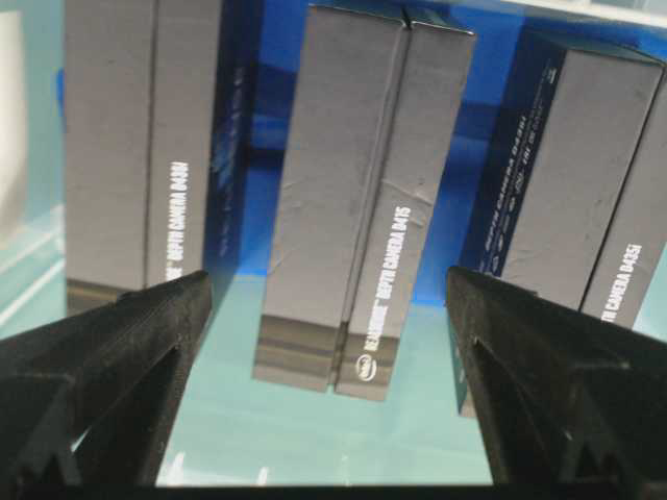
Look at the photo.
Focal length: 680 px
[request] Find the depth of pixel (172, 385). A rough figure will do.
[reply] 13cm
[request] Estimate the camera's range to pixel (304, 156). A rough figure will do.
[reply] 23cm
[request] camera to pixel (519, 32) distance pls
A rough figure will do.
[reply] 30cm
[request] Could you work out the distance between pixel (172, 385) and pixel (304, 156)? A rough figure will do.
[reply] 12cm
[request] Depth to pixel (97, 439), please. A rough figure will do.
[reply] 12cm
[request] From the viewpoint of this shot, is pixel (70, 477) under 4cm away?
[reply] no
